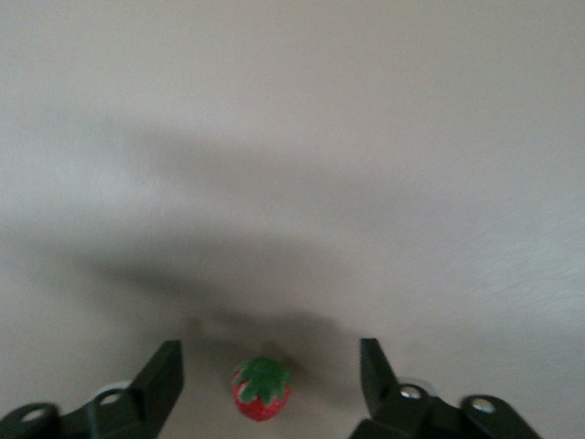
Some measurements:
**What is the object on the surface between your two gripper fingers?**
A toy strawberry

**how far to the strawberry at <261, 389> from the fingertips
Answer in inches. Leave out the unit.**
1.1

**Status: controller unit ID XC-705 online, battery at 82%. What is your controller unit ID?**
My controller unit ID is XC-705.

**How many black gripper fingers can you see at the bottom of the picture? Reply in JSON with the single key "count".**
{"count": 2}

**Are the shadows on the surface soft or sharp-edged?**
Soft and blurry

